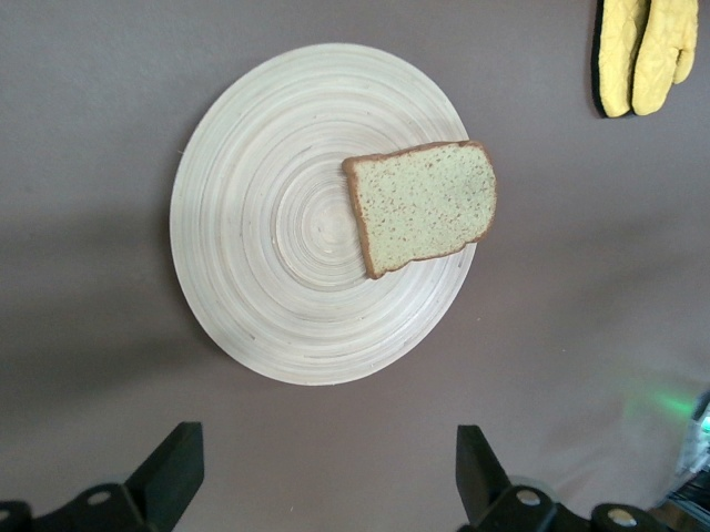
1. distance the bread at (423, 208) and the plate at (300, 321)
15.8 cm
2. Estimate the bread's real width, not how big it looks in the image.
14.3 cm
